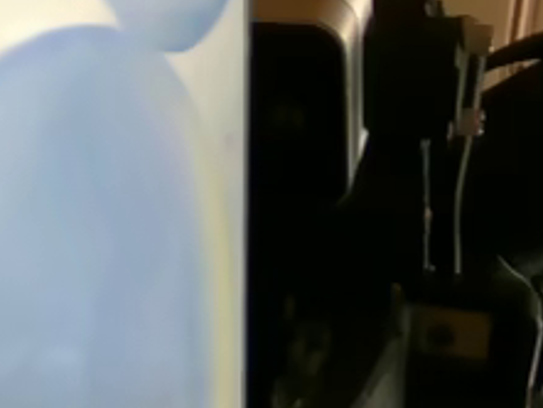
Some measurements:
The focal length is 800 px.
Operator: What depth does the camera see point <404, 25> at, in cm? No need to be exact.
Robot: around 15 centimeters
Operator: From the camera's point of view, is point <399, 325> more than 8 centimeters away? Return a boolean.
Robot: true
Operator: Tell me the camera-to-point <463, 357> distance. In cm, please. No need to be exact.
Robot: around 18 centimeters
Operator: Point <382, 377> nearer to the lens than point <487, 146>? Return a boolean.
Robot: true
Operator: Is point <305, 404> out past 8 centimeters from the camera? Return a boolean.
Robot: true
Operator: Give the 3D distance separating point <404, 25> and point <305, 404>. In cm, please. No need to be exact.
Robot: around 7 centimeters
